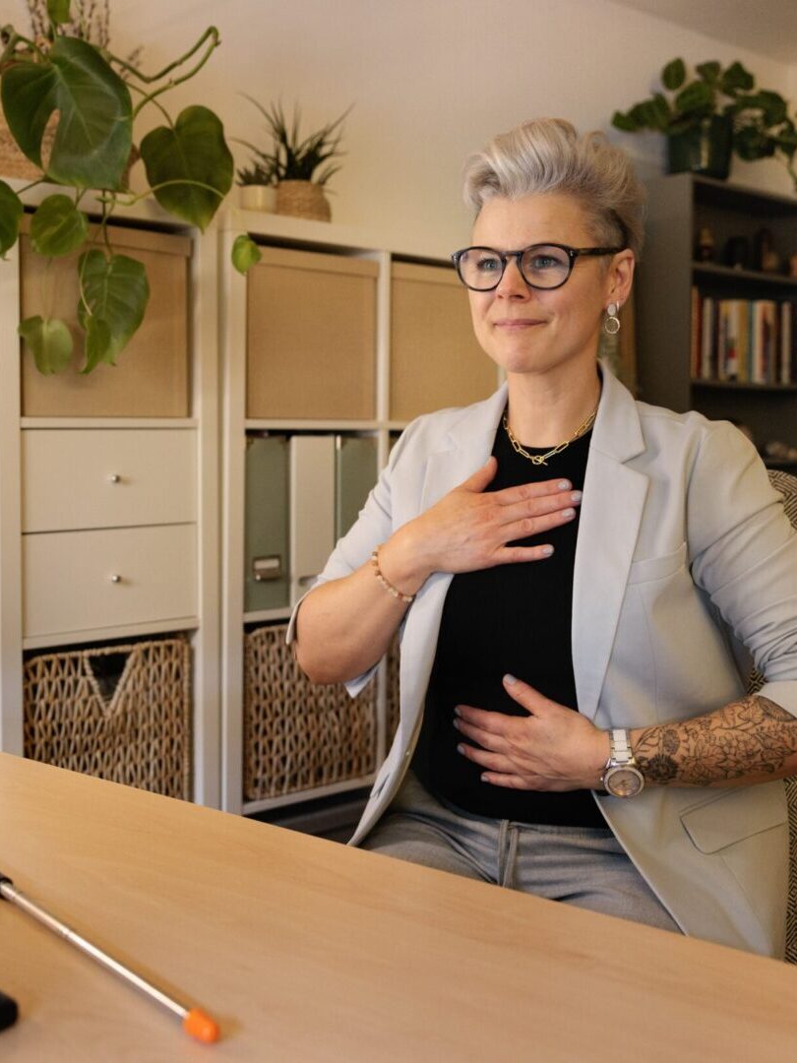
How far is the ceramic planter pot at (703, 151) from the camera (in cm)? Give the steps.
Edges: (665, 147), (733, 147)
True size ~ 23.9 cm
Apparent size = 733 - 665 = 68 px
Focal length ~ 1190 px
Depth = focal length * true size / apparent size = 1190 * 23.9 / 68 = 418.2 cm
